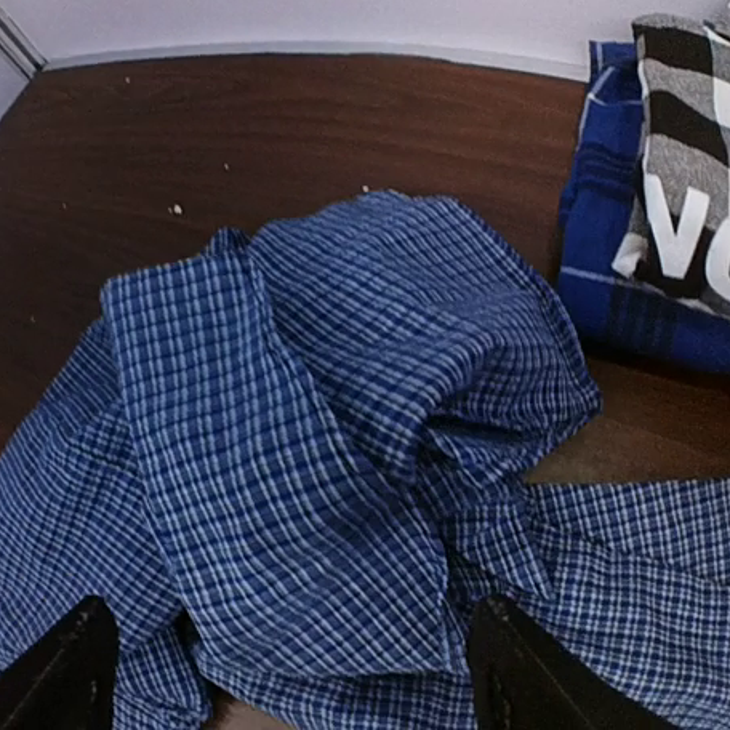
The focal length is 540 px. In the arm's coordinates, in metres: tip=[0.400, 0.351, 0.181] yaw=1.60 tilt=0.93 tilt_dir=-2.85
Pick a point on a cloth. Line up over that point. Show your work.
Cloth: pixel (620, 312)
Going straight down, the gripper lands at: (389, 612)
Error right in the image ≈ 0.114 m
Error up in the image ≈ 0.115 m
Image right, in the arm's axes = (cos(yaw), sin(yaw)) = (cos(1.60), sin(1.60)) = (-0.029, 1.000)
Image up, in the arm's axes = (-sin(yaw), cos(yaw)) = (-1.000, -0.029)
Move = error right · image right + error up · image up = 0.114 · (-0.029, 1.000) + 0.115 · (-1.000, -0.029) = (-0.118, 0.111) m
New position = tip + move = (0.400, 0.351) + (-0.118, 0.111) = (0.282, 0.462) m
Distance to move = √((-0.118)² + 0.111²) = 0.162 m
Lined up before the move (within 0.02 m)? 0.162 ≥ 0.02, so no
